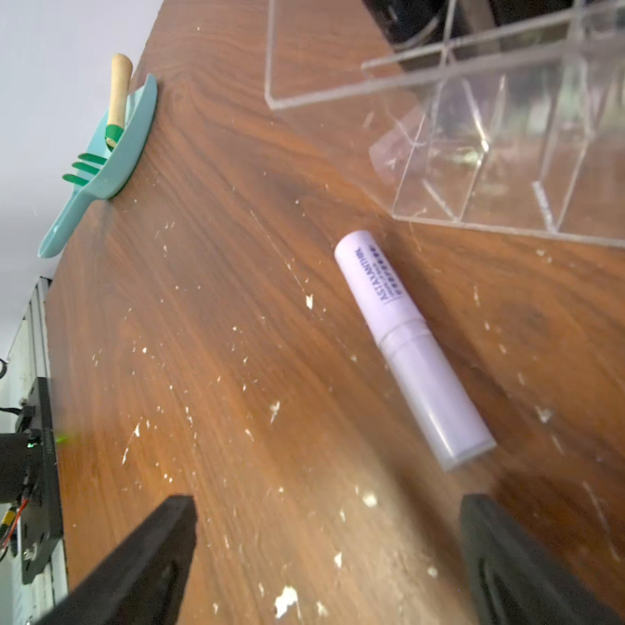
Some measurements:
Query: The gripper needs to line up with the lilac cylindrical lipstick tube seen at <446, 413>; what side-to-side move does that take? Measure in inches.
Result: 1.5 in right to line up with the lilac cylindrical lipstick tube seen at <446, 413>.
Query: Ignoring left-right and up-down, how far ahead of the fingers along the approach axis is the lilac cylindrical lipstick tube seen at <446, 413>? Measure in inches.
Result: 0.7 in along the approach axis.
